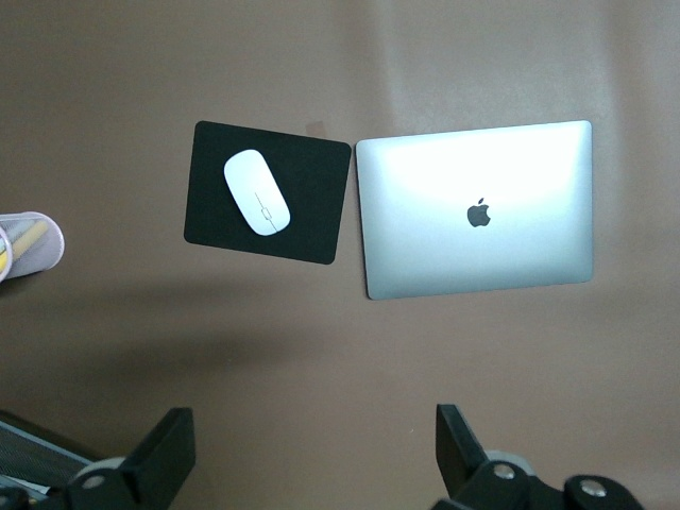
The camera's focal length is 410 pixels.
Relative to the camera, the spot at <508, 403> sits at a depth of 58.1cm.
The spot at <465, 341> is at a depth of 56.8cm.
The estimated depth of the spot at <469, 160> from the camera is 52.9cm.
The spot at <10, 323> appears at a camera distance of 57.3cm.
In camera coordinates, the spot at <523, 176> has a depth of 53.1cm.
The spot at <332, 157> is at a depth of 53.4cm.
